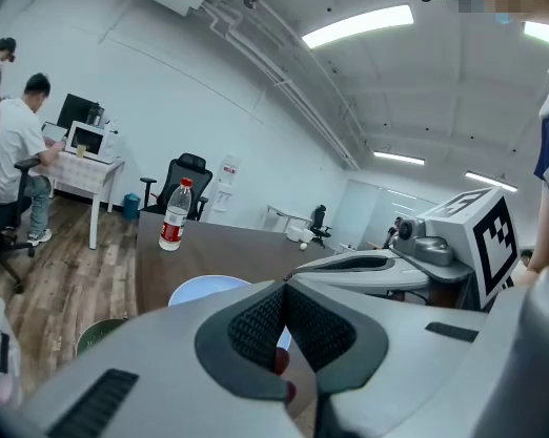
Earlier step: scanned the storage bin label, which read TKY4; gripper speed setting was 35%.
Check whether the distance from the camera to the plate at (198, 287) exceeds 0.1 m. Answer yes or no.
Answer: Yes.
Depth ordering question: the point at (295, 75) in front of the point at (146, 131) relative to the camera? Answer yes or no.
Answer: No.
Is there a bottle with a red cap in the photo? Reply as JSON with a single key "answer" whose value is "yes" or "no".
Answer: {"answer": "yes"}
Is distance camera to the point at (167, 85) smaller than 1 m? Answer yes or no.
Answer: No.
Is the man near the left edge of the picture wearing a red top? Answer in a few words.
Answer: No, it's white.
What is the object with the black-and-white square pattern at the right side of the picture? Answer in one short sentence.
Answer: It is a white block with a black-and-white marker printed on it.
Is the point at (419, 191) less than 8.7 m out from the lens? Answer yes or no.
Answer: Yes.
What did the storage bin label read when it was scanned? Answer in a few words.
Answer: TKY4
